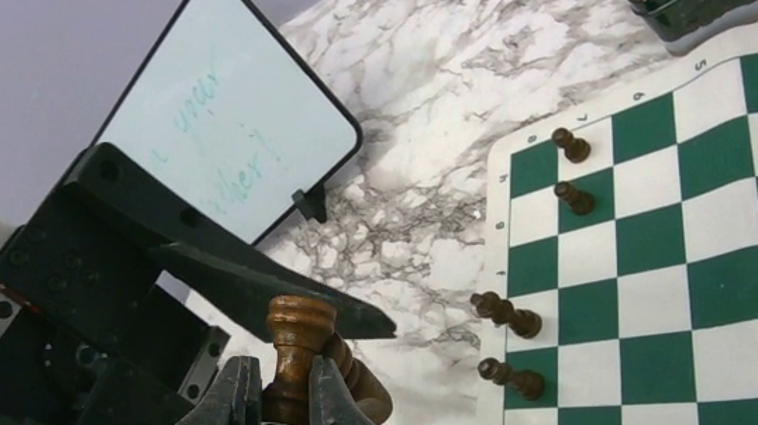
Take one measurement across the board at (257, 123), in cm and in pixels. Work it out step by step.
Real span ≈ 21.5 cm
Edge pixels: (151, 51), (332, 174)
Span in the image = √((332 − 151)² + (174 − 51)²) = 219 px
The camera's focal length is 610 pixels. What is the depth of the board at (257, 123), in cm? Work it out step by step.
Distance from the camera = focal length × real span / span in the image = 610 × 21.5 / 219 = 59.9 cm
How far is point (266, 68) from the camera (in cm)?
56.2
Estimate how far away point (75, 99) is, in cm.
77.8
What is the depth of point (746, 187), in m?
0.309
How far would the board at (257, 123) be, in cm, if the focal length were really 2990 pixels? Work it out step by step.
Distance from the camera = focal length × real span / span in the image = 2990 × 21.5 / 219 = 293.5 cm
